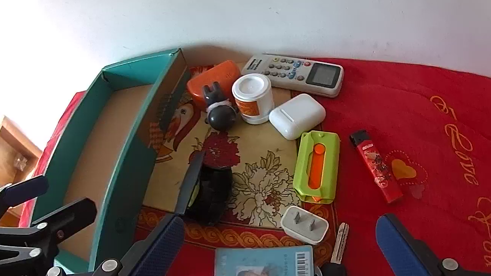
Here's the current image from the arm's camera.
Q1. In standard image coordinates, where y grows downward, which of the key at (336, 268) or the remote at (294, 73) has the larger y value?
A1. The key.

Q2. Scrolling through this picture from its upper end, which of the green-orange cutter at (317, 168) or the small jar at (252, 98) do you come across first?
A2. The small jar.

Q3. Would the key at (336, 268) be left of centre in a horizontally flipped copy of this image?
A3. Yes.

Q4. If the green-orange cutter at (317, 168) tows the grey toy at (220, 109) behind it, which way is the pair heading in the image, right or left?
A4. Right.

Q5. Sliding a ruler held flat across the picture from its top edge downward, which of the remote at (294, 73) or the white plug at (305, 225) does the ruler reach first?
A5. The remote.

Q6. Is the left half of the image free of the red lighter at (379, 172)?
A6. Yes.

